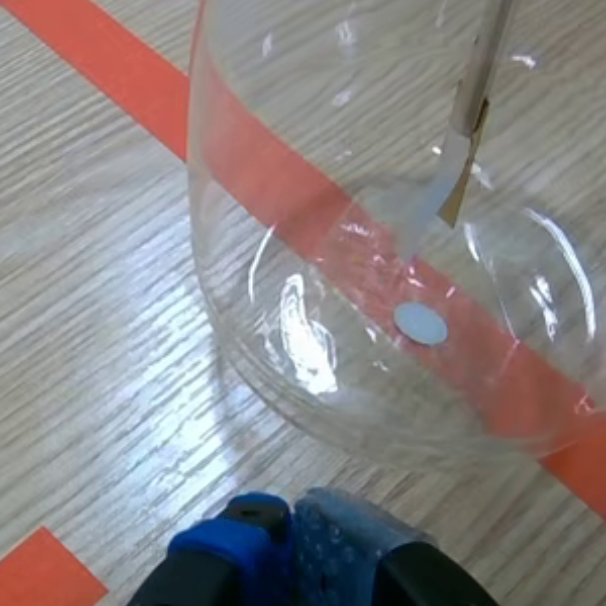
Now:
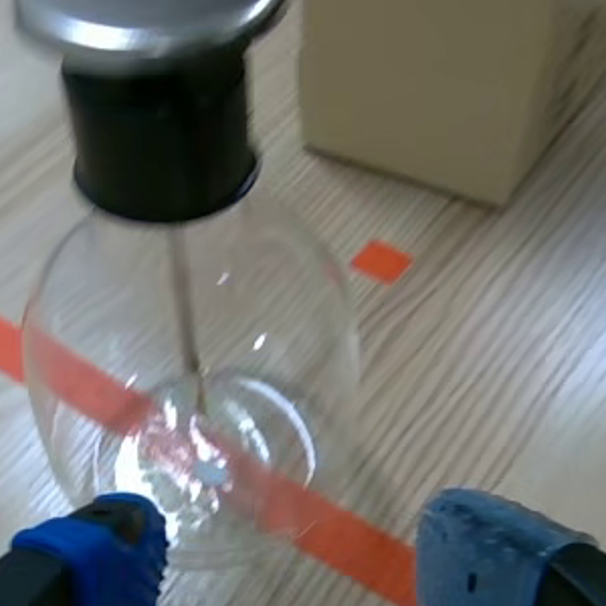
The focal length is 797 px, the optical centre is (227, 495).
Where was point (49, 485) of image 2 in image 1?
[178, 292]
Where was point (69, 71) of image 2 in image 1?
out of view
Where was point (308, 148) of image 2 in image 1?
out of view
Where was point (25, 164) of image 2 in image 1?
out of view
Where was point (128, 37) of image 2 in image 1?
out of view
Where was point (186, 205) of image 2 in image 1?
out of view
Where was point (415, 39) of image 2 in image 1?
out of view
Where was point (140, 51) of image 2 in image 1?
out of view
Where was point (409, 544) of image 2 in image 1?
out of view
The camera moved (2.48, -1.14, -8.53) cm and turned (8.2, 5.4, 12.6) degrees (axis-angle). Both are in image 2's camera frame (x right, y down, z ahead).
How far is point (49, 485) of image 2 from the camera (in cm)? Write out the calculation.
Same point in image 1: (178, 292)
Lens distortion: small
Corrected for the turn = (178, 292) rotated by (-8.2, -5.4, -12.6) degrees = (74, 431)
Shift in y = 431 - 485 = -54 px
Pixels from centre = 431 - 495 = -64 px
Depth = (focal length * move down - pixels from centre * move ahead) / shift = (797 * (-1.14) - (-64) * (-8.53)) / (-54) = (-908.58 - 545.92) / (-54) = -1454.5 / (-54) = 26.9 cm
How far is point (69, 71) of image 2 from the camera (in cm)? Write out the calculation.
Same point in image 1: out of view, so can't triangulate
Depth: about 13.7 cm
